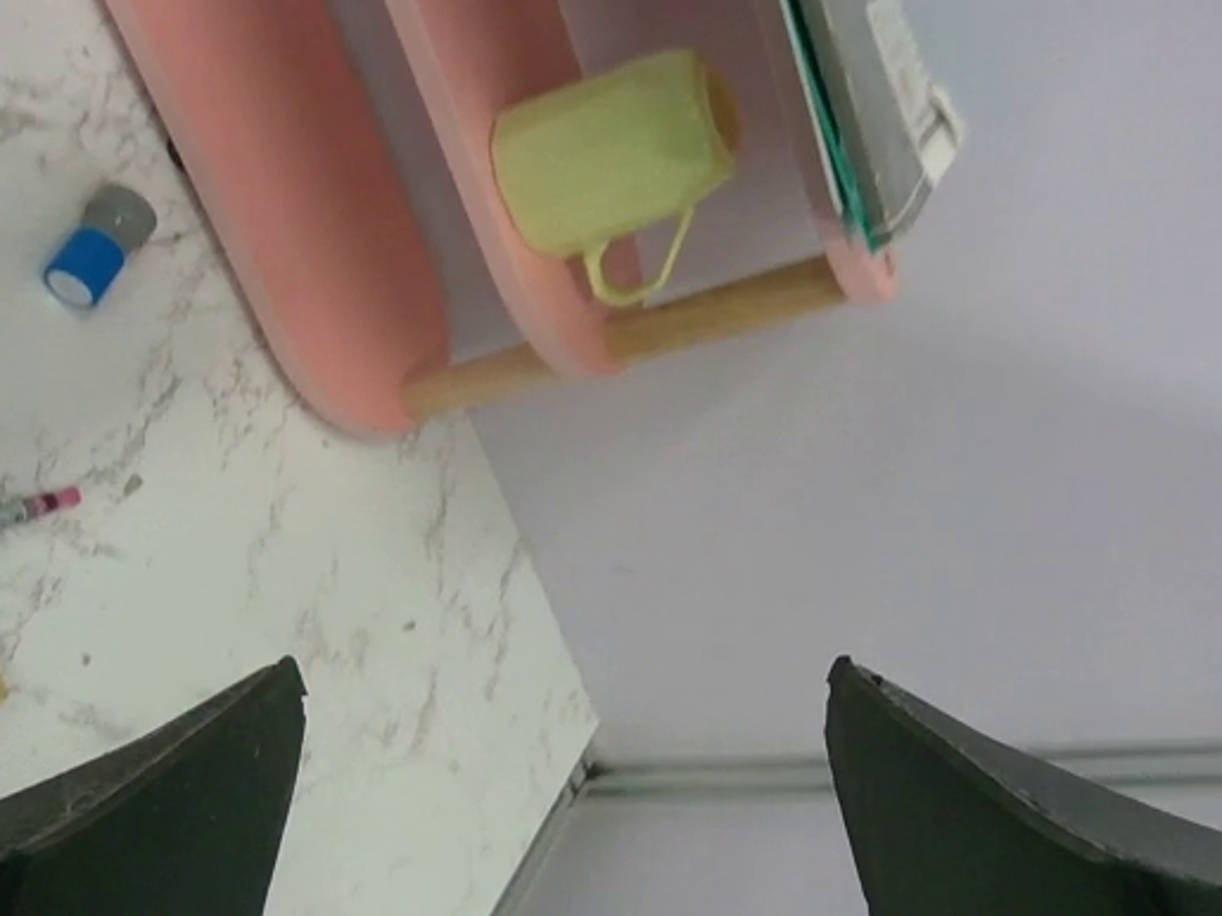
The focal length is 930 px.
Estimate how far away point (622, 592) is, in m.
0.804
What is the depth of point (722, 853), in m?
0.772
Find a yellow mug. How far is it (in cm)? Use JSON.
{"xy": [615, 153], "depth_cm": 45.7}
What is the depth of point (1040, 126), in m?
0.530
